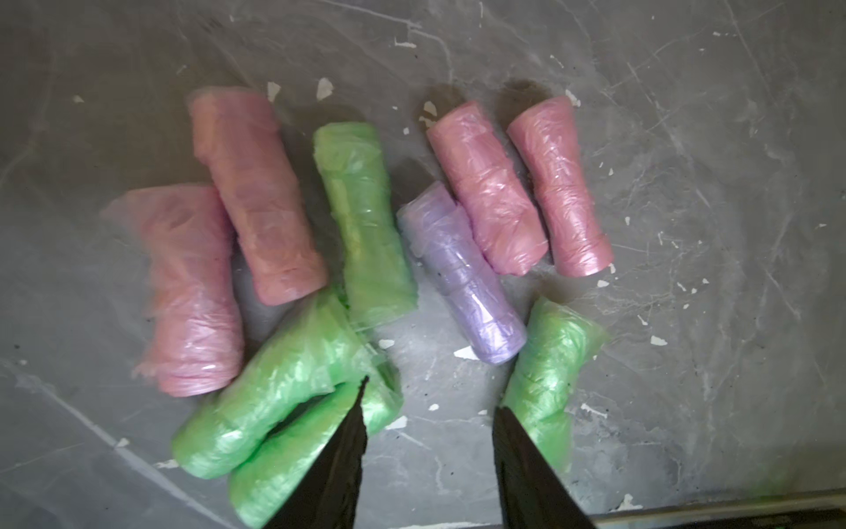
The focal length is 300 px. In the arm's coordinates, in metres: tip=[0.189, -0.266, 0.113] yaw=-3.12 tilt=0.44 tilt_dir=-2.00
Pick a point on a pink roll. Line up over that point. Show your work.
Pink roll: pixel (542, 131)
Going straight down, the gripper lands at: (393, 325)
Gap right in the picture ~ 0.083 m
Gap up in the picture ~ 0.112 m
Picture right, in the arm's axes = (cos(yaw), sin(yaw)) = (cos(-3.12), sin(-3.12)) = (-1.000, -0.022)
Picture up, in the arm's axes = (-sin(yaw), cos(yaw)) = (0.022, -1.000)
Move = gap right * picture right + gap up * picture up = 0.083 * (-1.000, -0.022) + 0.112 * (0.022, -1.000) = (-0.081, -0.114) m
Target = tip + move = (0.189, -0.266) + (-0.081, -0.114) = (0.108, -0.380) m
Length of the move = sqrt((-0.081)**2 + (-0.114)**2) = 0.140 m
Lined up to begin with (within 0.02 m)? 0.140 >= 0.02, so no
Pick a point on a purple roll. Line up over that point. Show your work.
Purple roll: pixel (433, 221)
Going straight down, the gripper lands at: (393, 325)
Gap right in the picture ~ 0.019 m
Gap up in the picture ~ 0.064 m
Picture right, in the arm's axes = (cos(yaw), sin(yaw)) = (cos(-3.12), sin(-3.12)) = (-1.000, -0.022)
Picture up, in the arm's axes = (-sin(yaw), cos(yaw)) = (0.022, -1.000)
Move = gap right * picture right + gap up * picture up = 0.019 * (-1.000, -0.022) + 0.064 * (0.022, -1.000) = (-0.018, -0.064) m
Target = tip + move = (0.189, -0.266) + (-0.018, -0.064) = (0.171, -0.330) m
Length of the move = sqrt((-0.018)**2 + (-0.064)**2) = 0.066 m
Lined up to begin with (within 0.02 m)? 0.066 >= 0.02, so no
